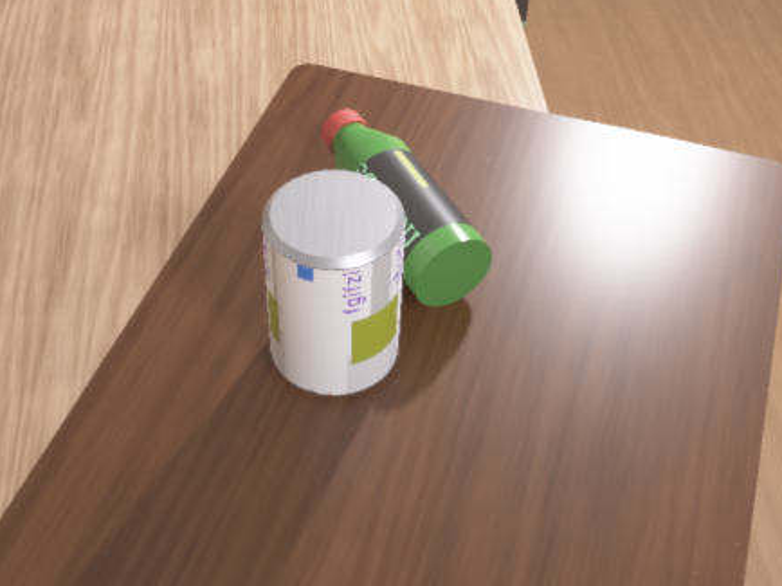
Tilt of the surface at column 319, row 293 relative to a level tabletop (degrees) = 90
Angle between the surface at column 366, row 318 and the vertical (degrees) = 0
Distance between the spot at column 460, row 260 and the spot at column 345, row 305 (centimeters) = 11.0
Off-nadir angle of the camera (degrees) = 43
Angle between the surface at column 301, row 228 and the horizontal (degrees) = 0
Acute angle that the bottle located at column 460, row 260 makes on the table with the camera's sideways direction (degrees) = 62
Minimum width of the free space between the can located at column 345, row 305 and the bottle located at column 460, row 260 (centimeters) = 1.7
